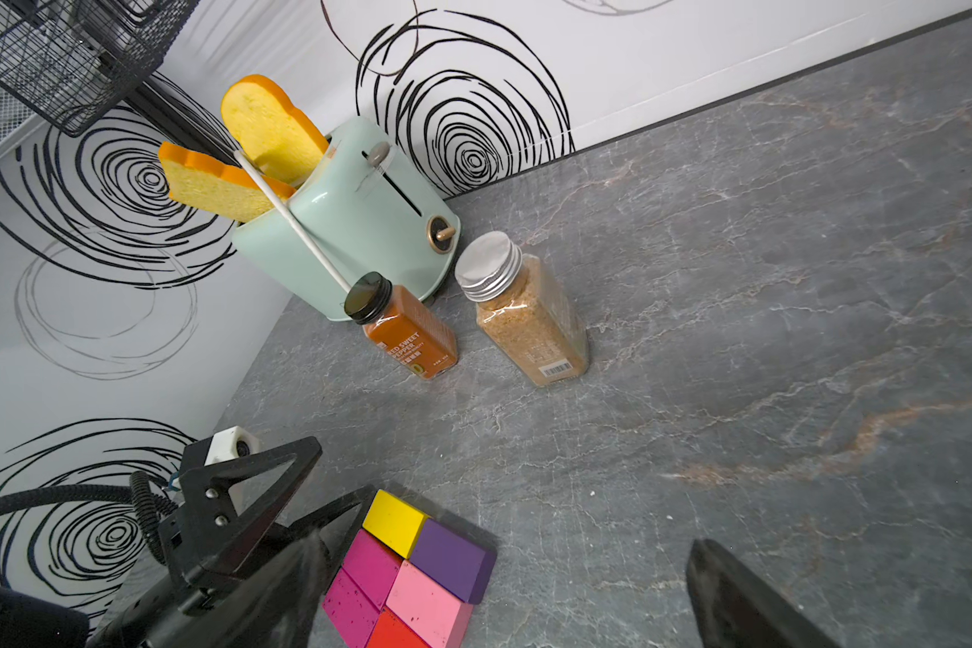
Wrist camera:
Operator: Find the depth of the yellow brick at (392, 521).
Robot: Its depth is about 0.300 m.
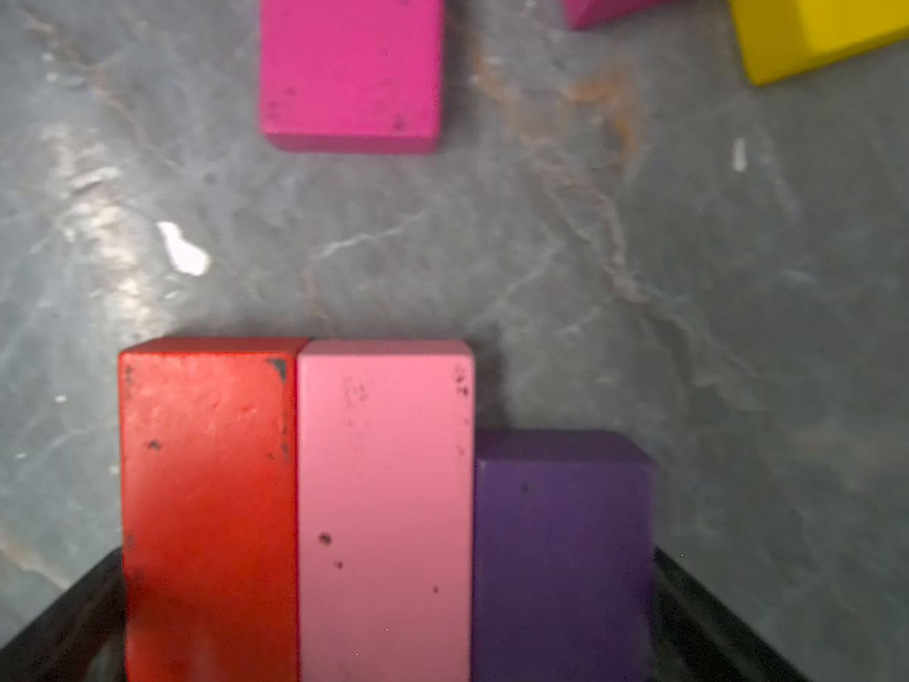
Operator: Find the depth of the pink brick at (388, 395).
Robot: Its depth is about 0.080 m.
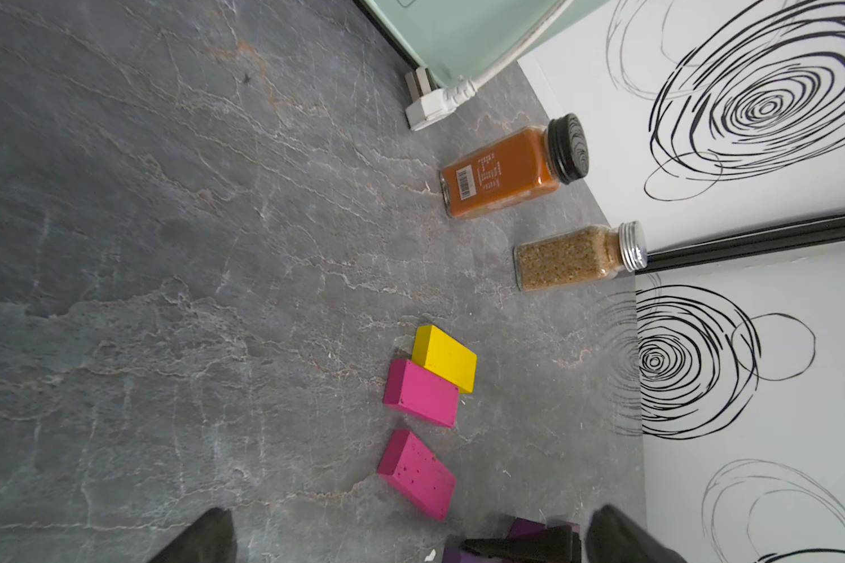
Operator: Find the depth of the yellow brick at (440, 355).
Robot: Its depth is about 0.270 m.
